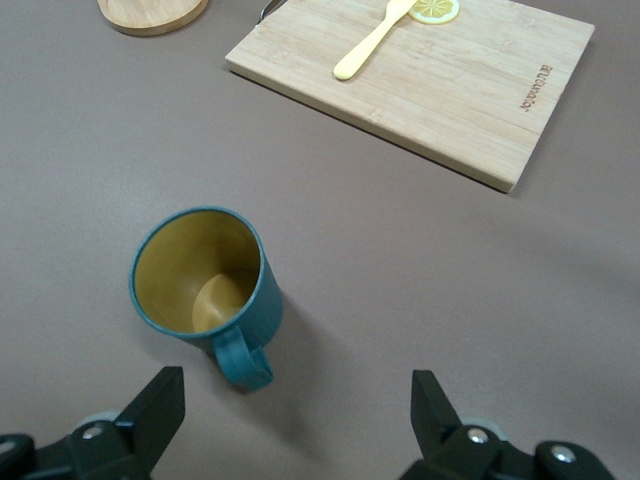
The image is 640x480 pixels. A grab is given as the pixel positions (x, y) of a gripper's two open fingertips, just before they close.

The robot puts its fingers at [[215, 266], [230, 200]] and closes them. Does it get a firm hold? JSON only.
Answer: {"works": true}

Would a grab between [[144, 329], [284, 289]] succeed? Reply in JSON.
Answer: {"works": true}

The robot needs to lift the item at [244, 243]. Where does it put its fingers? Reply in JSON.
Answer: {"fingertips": [[159, 340], [274, 250]]}

